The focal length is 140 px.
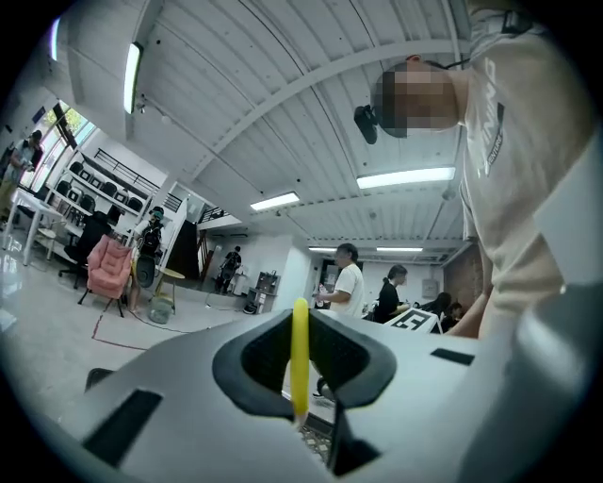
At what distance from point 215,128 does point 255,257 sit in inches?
167.28

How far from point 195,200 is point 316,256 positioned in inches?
316.39

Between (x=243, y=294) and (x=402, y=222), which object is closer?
(x=402, y=222)

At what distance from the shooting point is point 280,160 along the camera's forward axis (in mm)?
2081

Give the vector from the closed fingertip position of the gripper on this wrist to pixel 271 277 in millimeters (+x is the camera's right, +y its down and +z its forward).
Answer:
(-921, 1121, 4340)

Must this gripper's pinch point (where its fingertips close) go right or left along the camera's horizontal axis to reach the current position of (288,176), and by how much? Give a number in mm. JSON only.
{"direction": "left", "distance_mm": 211}

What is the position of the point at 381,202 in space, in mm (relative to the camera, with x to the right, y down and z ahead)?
(1431, -692, 2274)

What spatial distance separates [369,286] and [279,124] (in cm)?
563.0

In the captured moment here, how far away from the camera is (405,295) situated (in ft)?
14.012

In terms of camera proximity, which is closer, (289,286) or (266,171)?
(266,171)

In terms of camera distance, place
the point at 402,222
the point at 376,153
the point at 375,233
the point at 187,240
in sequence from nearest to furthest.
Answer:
the point at 376,153
the point at 402,222
the point at 375,233
the point at 187,240

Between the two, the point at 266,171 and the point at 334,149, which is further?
the point at 266,171

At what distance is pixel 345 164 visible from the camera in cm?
188.6

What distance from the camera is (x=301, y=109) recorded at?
1.273 metres

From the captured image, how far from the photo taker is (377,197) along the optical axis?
2261mm

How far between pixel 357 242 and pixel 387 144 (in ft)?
10.268

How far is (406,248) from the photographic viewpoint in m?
3.093

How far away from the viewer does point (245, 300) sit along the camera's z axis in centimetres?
422.2

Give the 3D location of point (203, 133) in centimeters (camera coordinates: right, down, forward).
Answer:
(-154.3, -171.8, 167.3)

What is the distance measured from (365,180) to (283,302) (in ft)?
13.273

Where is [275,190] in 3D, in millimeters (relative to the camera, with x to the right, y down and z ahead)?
(-512, -1069, 2839)

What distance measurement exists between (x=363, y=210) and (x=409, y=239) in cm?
185.3

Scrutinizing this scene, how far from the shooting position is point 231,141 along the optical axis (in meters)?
1.832

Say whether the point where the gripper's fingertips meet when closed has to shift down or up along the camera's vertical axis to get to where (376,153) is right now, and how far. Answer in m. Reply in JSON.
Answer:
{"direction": "up", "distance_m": 1.210}

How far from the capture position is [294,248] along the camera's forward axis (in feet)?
15.589

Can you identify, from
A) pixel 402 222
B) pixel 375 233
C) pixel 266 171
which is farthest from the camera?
pixel 375 233

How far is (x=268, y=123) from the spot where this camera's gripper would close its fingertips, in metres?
2.129
